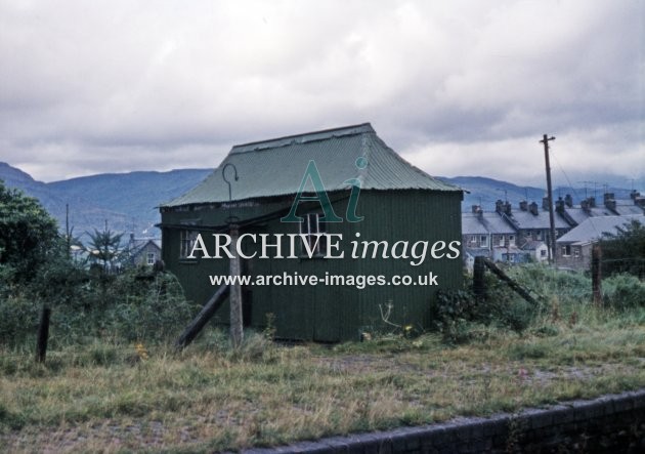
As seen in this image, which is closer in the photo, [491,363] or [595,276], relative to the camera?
[491,363]

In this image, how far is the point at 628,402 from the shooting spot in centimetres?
836

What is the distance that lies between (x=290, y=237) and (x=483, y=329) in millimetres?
4639

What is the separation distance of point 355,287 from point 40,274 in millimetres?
6112

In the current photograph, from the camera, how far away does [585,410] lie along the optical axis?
789 cm

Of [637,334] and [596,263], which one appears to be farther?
[596,263]

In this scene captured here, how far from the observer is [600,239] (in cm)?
3475

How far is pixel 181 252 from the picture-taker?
1836cm

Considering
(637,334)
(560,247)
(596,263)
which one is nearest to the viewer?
(637,334)

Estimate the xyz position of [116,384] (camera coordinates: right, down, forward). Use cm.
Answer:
(-246, 188, 848)

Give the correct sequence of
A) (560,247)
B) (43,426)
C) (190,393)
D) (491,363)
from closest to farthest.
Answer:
1. (43,426)
2. (190,393)
3. (491,363)
4. (560,247)

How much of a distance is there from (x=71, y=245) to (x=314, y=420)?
836cm

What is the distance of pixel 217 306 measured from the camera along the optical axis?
479 inches

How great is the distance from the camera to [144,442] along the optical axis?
20.3 feet

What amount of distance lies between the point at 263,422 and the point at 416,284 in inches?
346

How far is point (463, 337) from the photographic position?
1325cm

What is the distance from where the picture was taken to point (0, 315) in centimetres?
1066

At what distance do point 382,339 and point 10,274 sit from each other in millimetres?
8026

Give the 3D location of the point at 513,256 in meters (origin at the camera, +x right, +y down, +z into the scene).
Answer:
(18.76, 2.92, 69.81)

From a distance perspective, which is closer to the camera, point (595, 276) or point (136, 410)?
point (136, 410)

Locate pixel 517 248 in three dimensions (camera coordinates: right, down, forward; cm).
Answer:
(2011, 222, 7325)

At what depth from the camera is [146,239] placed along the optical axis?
43.8m

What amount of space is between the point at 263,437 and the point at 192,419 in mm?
1072
